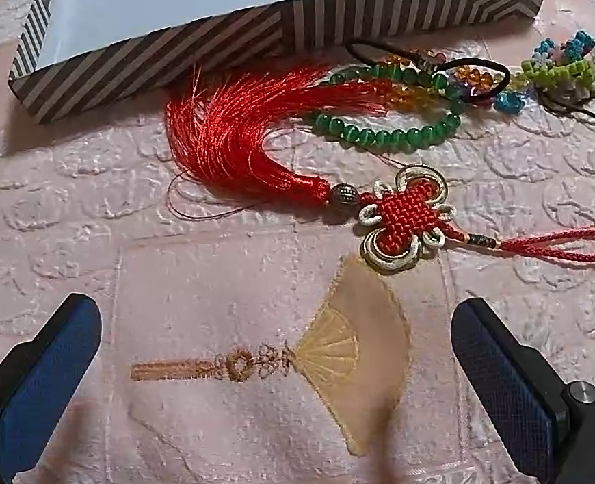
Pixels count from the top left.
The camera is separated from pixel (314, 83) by 201 millimeters.
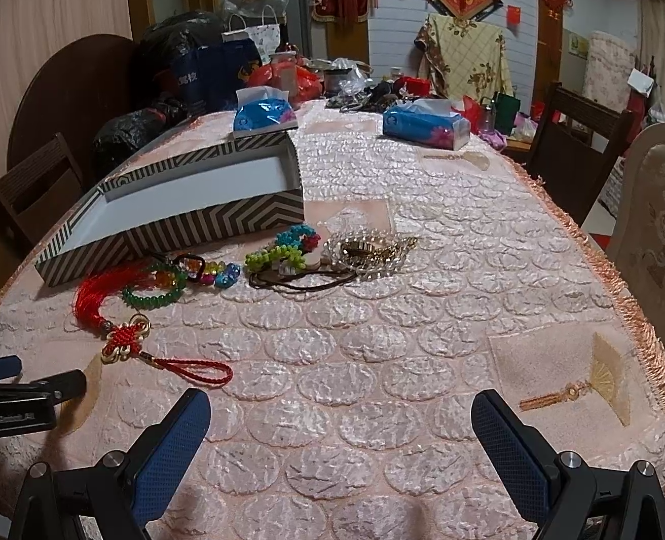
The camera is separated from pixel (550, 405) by 140 millimeters.
